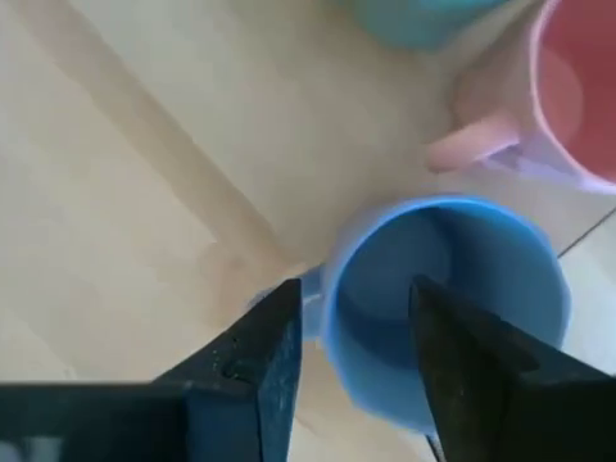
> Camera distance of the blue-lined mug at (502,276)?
The camera is 17.2 cm from the blue-lined mug at (502,276).
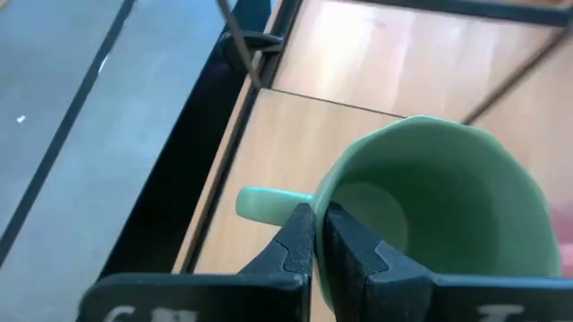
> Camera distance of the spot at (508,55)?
The camera is 32.8 cm from the spot at (508,55).
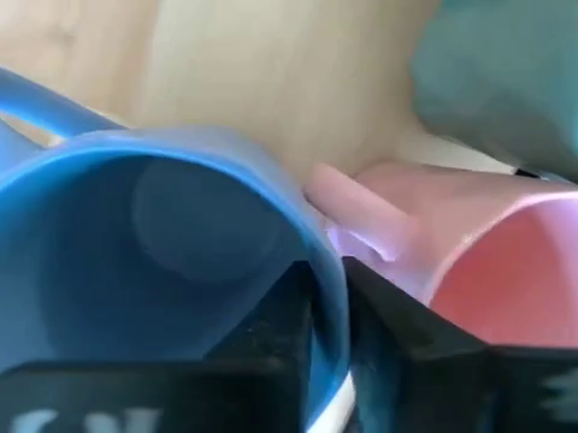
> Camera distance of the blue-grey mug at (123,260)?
The camera is 14.1 cm from the blue-grey mug at (123,260).
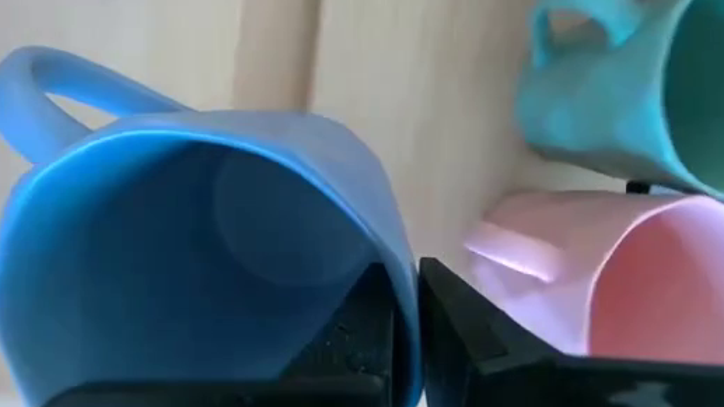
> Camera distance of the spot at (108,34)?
The camera is 24.0 cm from the spot at (108,34).
